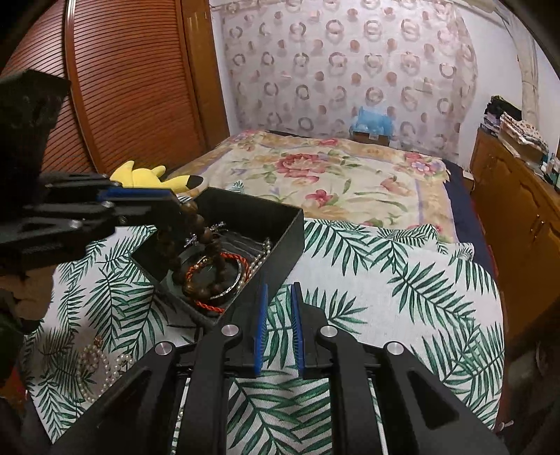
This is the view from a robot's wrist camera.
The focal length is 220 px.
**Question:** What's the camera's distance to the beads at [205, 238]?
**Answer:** 162 millimeters

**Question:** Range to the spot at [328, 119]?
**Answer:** 1723 millimeters

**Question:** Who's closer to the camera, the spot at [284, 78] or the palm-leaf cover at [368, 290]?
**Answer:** The palm-leaf cover at [368, 290]

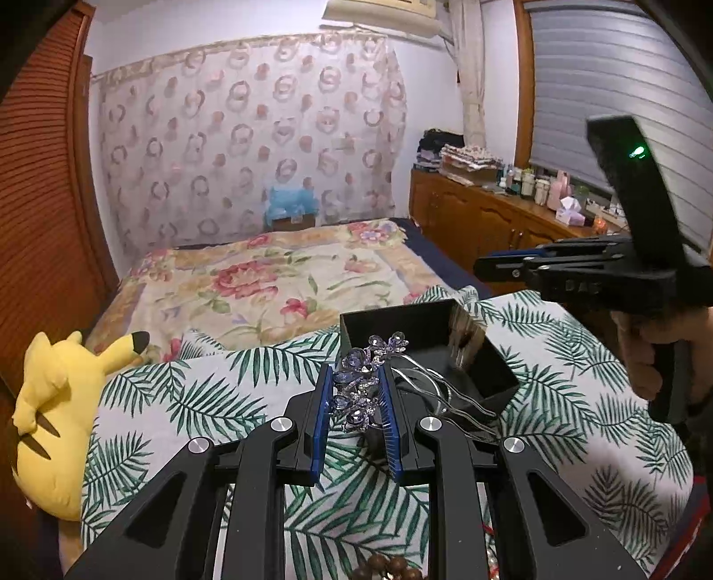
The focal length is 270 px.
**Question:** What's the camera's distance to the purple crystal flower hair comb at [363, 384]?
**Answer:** 126 millimeters

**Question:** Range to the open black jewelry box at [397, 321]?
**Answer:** 278 millimeters

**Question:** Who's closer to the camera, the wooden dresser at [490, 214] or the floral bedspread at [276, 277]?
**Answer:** The floral bedspread

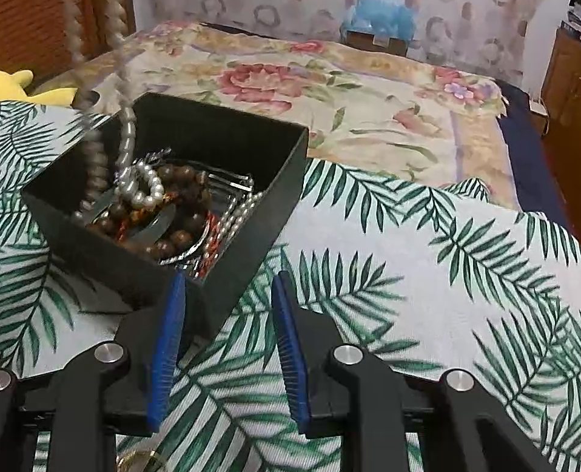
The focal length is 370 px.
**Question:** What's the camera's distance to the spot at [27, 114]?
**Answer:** 326 millimeters

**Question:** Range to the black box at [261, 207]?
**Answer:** 180 millimeters

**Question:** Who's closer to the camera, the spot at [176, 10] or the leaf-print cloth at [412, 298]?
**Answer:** The leaf-print cloth at [412, 298]

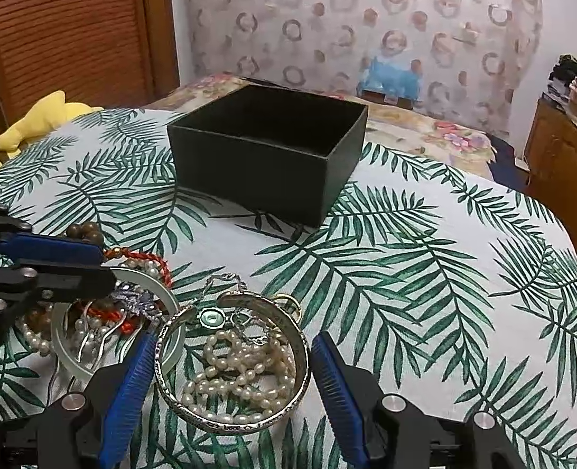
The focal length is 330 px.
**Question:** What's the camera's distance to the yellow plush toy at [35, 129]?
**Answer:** 552 millimeters

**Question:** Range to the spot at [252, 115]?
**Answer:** 324 millimeters

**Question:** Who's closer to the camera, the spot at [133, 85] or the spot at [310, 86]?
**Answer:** The spot at [133, 85]

